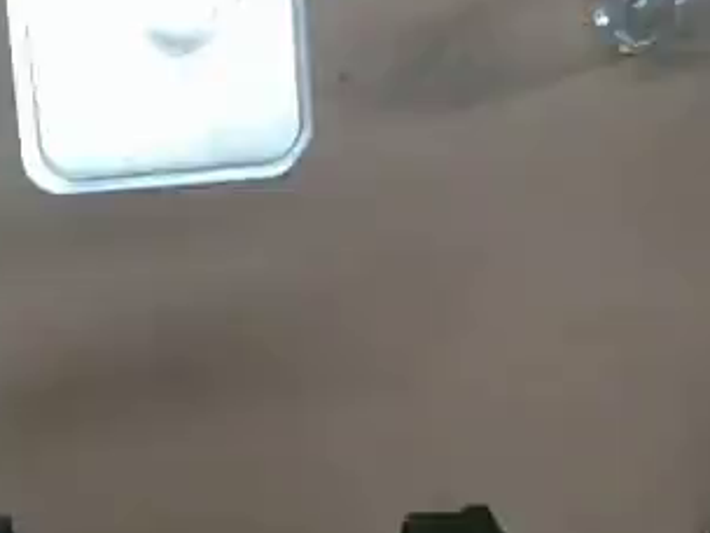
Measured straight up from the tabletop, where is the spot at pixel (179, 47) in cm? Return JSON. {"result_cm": 3.1}
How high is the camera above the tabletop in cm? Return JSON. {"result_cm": 49.7}
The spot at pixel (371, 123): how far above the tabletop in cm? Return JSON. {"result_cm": 0.0}
